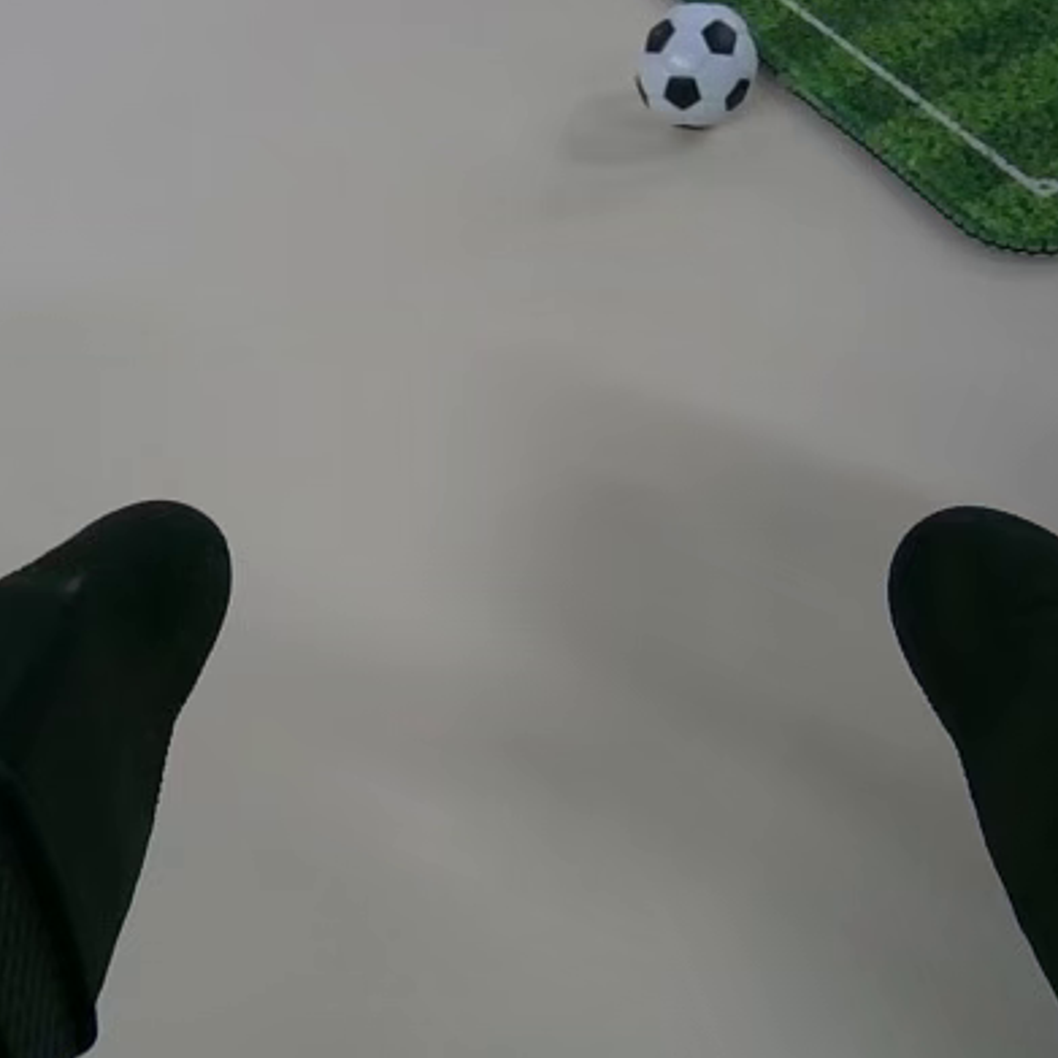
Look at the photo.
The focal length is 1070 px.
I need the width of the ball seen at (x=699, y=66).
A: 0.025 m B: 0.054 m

A

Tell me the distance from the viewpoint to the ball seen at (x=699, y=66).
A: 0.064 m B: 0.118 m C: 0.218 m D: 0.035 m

C

